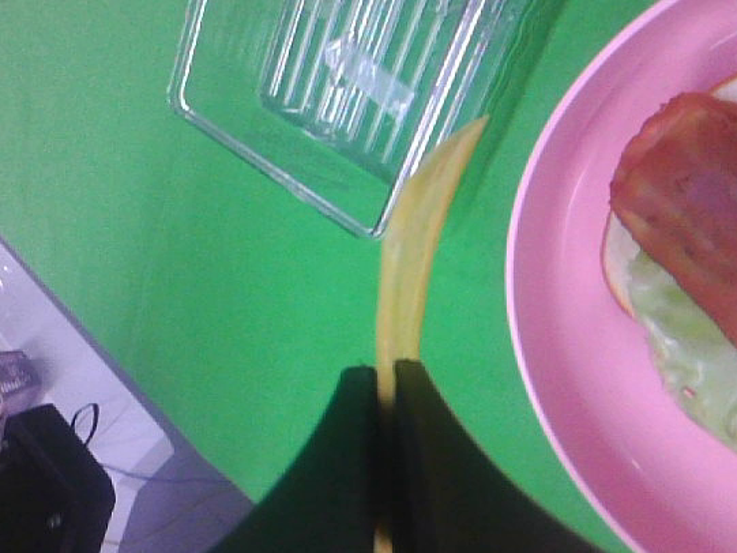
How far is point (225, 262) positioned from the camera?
0.386 m

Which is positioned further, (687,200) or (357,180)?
(357,180)

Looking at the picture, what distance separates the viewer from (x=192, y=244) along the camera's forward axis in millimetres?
402

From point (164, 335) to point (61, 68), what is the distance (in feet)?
0.634

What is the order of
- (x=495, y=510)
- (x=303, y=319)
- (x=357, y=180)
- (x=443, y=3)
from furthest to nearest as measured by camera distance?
(x=303, y=319) → (x=357, y=180) → (x=443, y=3) → (x=495, y=510)

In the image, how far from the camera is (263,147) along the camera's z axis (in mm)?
353

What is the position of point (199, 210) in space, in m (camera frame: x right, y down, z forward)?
(-0.098, -0.038, 0.393)

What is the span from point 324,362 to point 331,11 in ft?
0.567

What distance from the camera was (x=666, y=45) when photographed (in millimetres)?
216

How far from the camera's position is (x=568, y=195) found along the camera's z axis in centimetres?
24.4

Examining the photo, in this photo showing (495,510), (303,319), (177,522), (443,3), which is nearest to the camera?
(495,510)

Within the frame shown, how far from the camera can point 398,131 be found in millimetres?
300

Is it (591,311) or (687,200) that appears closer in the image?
(687,200)

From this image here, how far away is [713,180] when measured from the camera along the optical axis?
20.1 centimetres

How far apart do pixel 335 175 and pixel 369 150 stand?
2.4 cm

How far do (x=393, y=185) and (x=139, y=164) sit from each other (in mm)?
192

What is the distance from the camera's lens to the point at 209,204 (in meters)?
0.387

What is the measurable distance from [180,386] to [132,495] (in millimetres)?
624

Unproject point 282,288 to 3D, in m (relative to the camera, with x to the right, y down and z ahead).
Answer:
(-0.046, 0.006, 0.362)

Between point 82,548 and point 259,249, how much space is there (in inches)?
10.17

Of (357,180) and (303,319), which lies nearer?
(357,180)

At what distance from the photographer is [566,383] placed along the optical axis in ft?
0.830

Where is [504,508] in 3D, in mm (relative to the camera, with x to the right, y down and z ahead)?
(15, 25, 75)
